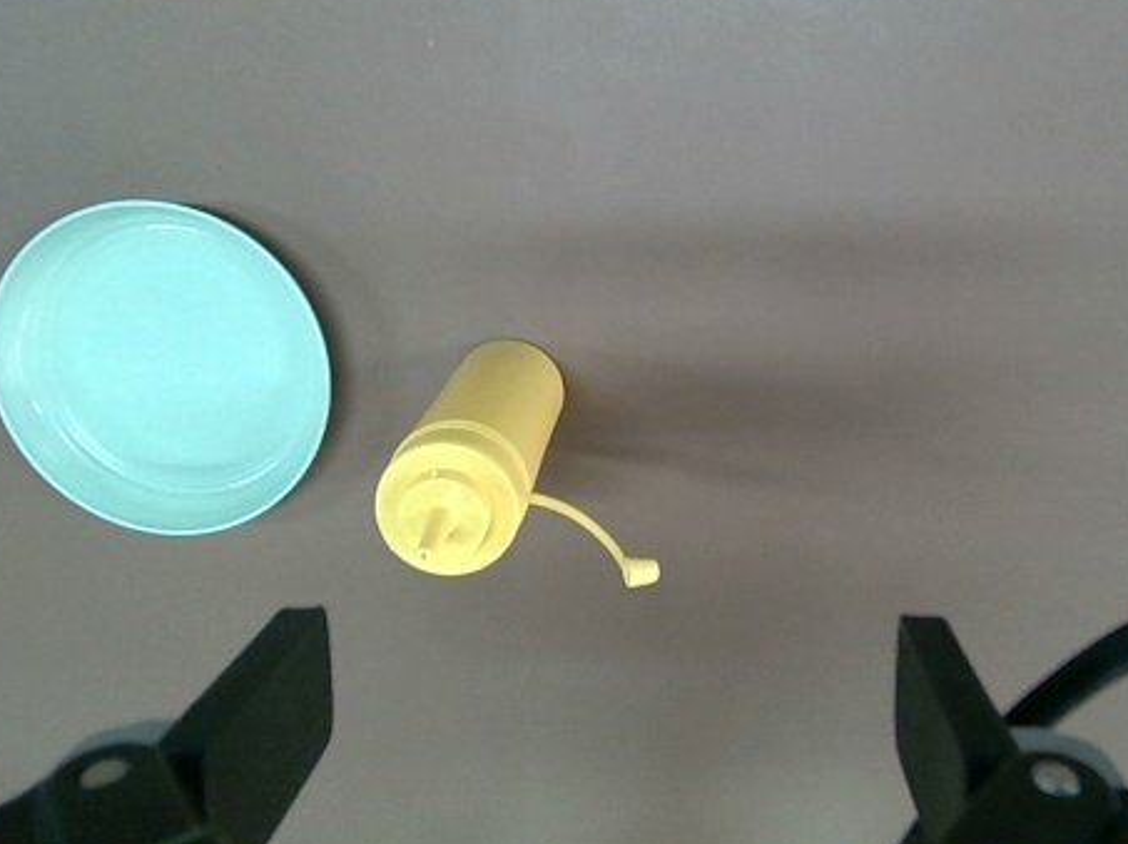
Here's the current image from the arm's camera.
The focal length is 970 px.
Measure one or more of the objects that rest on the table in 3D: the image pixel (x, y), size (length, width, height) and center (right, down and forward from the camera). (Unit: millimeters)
yellow squeeze bottle: [454, 496]; [121, 52, 189]; [-6, 15, 485] mm

